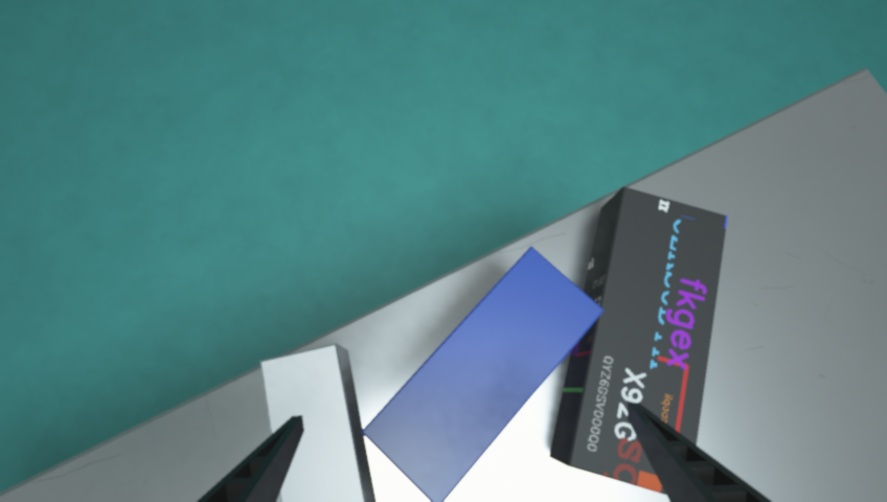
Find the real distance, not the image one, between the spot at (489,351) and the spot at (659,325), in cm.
8.1 cm
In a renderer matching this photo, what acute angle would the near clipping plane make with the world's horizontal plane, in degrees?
15 degrees
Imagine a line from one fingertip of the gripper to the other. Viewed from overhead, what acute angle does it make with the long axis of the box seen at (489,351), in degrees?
45 degrees
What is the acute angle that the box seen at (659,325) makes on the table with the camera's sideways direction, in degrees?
74 degrees
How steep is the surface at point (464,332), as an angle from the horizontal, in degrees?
0 degrees
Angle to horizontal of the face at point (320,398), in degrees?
0 degrees
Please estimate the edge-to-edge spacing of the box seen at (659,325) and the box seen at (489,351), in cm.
0.4 cm
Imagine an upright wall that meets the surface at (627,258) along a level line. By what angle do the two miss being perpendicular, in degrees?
0 degrees
